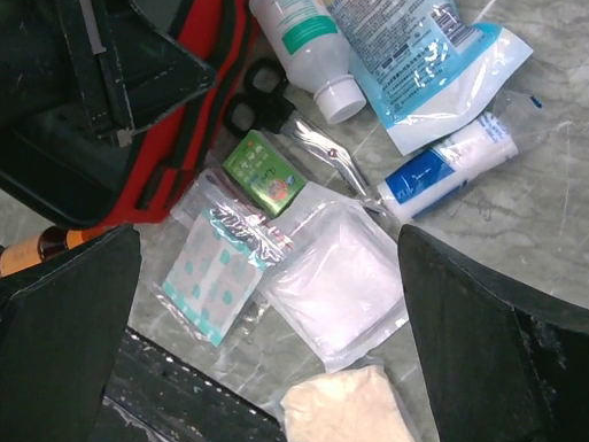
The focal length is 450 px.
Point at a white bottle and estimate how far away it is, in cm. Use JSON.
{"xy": [310, 45], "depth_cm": 28.2}
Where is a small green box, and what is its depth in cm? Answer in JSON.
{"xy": [256, 165], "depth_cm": 32.5}
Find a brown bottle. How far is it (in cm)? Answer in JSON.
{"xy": [54, 240], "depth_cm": 36.8}
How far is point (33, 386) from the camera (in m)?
0.087
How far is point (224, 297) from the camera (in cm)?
34.9
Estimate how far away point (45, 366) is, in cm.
9.1
